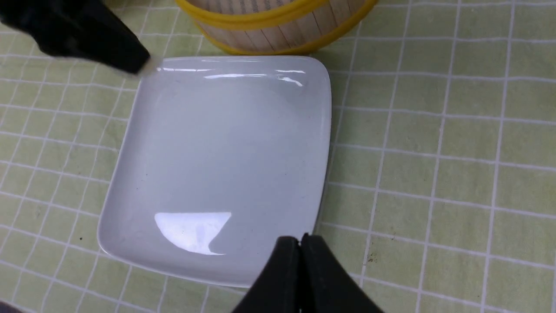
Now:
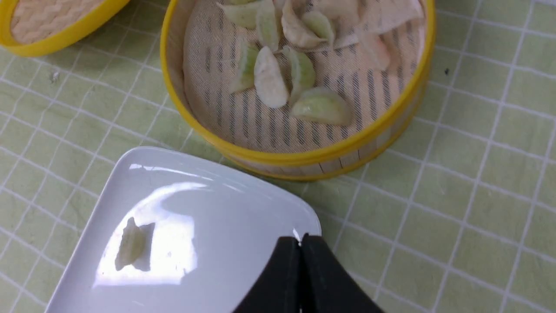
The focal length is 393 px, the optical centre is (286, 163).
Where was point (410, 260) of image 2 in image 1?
[415, 83]
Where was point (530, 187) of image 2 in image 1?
out of view
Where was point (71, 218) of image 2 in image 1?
[109, 143]
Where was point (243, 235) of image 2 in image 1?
[262, 109]
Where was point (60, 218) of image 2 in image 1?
[100, 144]
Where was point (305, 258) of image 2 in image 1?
on the gripper
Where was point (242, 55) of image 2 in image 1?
out of view
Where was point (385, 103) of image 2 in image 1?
out of view
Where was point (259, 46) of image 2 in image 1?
out of view
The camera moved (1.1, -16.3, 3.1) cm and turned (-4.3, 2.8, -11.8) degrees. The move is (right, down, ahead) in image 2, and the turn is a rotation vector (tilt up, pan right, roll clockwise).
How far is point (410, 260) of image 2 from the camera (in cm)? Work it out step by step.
In image 1: (415, 83)
Lens distortion: small
With the camera's turn undone = (415, 83) rotated by (4.3, -2.8, 11.8) degrees = (413, 80)
Shift in y = 80 − 260 = -180 px
Pixels from centre = 80 − 163 = -83 px
Depth = (focal length × move down − pixels from centre × move ahead) ÷ shift = (393 × (-16.3) − (-83) × 3.1) ÷ (-180) = (-6405.9 − (-257.3)) ÷ (-180) = -6148.6 ÷ (-180) = 34.2 cm
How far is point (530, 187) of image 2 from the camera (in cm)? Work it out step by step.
In image 1: out of view, so can't triangulate
Depth by eye ≈ 34.1 cm
